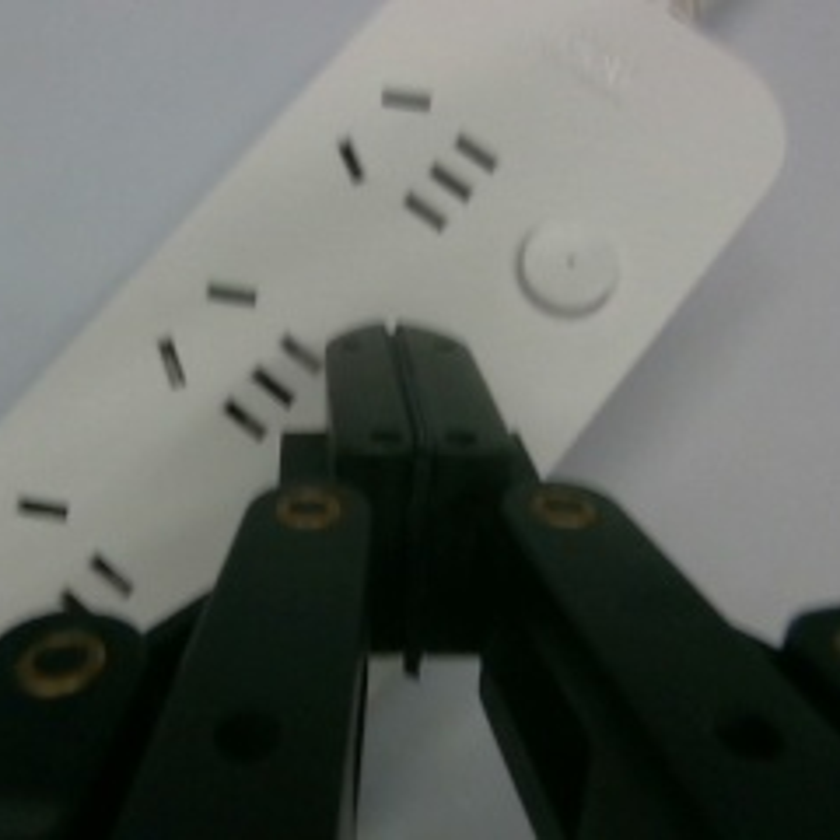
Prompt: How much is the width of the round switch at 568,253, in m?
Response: 0.014 m

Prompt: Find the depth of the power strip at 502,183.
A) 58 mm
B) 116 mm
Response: B

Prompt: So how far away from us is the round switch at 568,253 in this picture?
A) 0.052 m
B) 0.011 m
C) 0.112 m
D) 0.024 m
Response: C

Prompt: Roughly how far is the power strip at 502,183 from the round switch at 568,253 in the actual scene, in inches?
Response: 0.6 in

